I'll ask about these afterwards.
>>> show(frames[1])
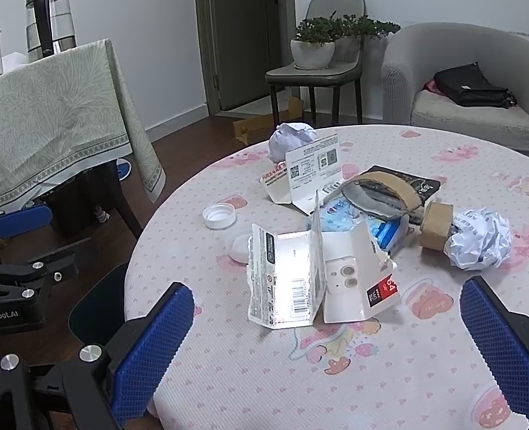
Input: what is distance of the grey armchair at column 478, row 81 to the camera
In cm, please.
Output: The grey armchair at column 478, row 81 is at a depth of 110.4 cm.
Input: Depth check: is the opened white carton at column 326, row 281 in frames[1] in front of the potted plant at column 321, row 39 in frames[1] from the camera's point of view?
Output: Yes
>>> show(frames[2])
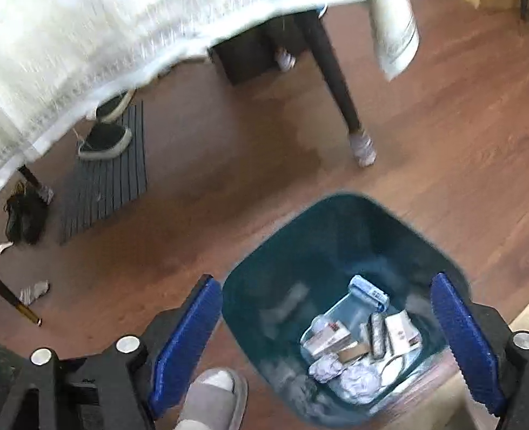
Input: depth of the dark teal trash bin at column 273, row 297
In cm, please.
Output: The distance between the camera and the dark teal trash bin at column 273, row 297 comes out to 48.1 cm.
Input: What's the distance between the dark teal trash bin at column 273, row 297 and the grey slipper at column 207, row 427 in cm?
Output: Between the dark teal trash bin at column 273, row 297 and the grey slipper at column 207, row 427, the distance is 27.0 cm.
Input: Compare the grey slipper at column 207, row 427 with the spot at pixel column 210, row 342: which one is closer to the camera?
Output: From the camera's viewpoint, the closer of the grey slipper at column 207, row 427 and the spot at pixel column 210, row 342 is the grey slipper at column 207, row 427.
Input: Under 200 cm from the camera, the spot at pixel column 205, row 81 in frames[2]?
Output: Yes
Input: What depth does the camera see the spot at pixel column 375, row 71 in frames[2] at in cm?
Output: The spot at pixel column 375, row 71 in frames[2] appears at a camera distance of 94.3 cm.
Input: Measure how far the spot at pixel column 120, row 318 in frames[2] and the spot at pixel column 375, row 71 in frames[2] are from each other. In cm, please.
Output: The segment joining the spot at pixel column 120, row 318 in frames[2] and the spot at pixel column 375, row 71 in frames[2] has a length of 102.2 cm.
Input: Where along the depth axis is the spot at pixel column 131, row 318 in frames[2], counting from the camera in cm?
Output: The camera is separated from the spot at pixel column 131, row 318 in frames[2] by 73.4 cm.
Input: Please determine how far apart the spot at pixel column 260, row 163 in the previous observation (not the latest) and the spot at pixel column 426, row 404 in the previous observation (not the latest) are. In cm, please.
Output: A string stretched from the spot at pixel column 260, row 163 in the previous observation (not the latest) to the spot at pixel column 426, row 404 in the previous observation (not the latest) would measure 33.2 cm.
